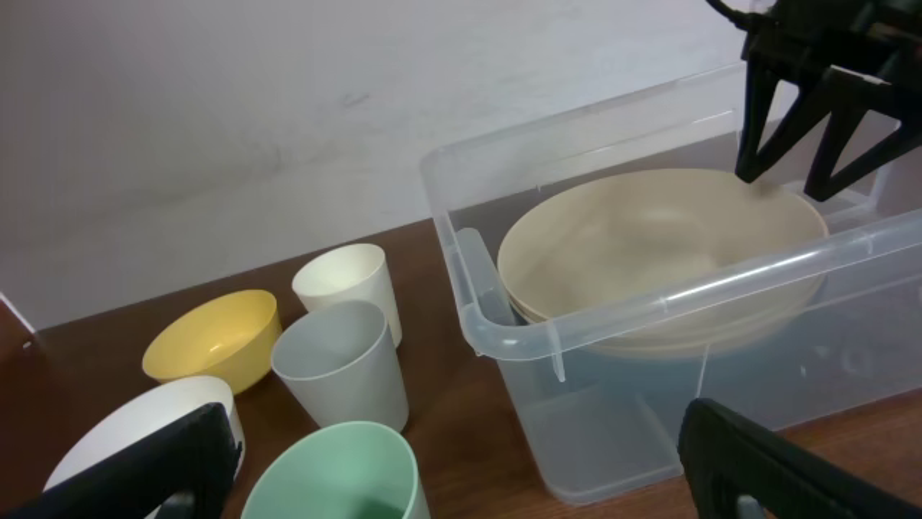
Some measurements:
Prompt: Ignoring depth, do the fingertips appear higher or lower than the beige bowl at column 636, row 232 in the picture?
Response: Lower.

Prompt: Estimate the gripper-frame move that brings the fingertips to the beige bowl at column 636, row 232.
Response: Right 0.146m, down 0.081m and forward 0.295m.

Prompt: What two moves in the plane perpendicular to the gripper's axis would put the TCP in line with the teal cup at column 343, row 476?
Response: Left 0.059m and down 0.127m.

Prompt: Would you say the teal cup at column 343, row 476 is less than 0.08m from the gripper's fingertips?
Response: No.

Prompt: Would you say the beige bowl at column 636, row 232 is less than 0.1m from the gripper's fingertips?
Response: No.

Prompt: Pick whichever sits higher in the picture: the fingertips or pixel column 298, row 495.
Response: The fingertips.

